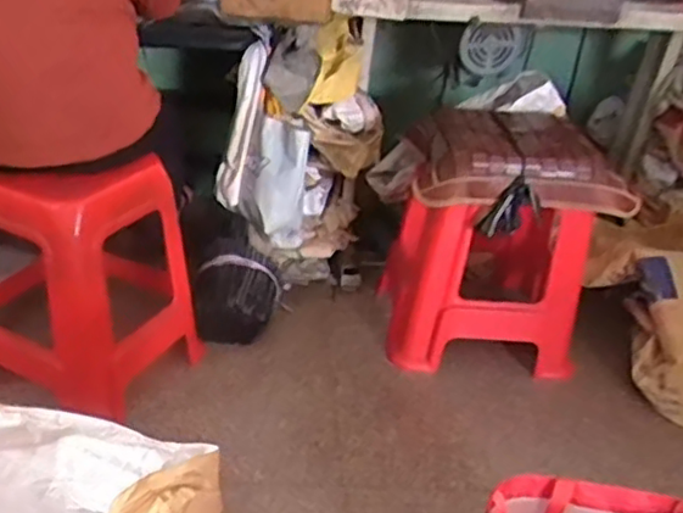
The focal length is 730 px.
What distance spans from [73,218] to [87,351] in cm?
23.8

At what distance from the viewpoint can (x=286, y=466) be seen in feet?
4.54

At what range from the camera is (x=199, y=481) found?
0.45 metres

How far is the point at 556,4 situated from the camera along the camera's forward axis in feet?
5.64

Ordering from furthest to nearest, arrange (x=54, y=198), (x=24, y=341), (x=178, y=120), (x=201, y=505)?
(x=178, y=120) > (x=24, y=341) > (x=54, y=198) > (x=201, y=505)

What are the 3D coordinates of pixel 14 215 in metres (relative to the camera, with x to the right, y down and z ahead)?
(-0.584, -0.075, 1.258)

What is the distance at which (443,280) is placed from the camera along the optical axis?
168.8cm

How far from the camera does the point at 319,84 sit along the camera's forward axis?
1861mm

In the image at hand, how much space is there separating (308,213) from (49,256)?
82.5 centimetres

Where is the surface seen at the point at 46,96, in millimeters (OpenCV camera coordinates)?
(-534, -289, 1303)

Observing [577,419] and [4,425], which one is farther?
[577,419]

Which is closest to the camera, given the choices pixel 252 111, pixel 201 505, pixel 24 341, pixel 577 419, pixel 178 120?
pixel 201 505

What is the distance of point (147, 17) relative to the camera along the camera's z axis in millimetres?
1447

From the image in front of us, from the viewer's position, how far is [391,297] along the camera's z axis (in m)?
1.90

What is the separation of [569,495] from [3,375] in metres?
1.07

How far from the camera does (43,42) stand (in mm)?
1268

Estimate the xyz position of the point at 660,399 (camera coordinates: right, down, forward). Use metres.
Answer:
(0.688, 0.317, 1.689)

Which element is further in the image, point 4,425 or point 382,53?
point 382,53

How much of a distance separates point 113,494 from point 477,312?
4.289 ft

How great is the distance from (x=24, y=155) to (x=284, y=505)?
31.25 inches

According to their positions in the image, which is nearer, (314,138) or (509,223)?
(509,223)

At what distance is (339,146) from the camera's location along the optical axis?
6.415ft

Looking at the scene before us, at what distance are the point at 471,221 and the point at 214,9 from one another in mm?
678
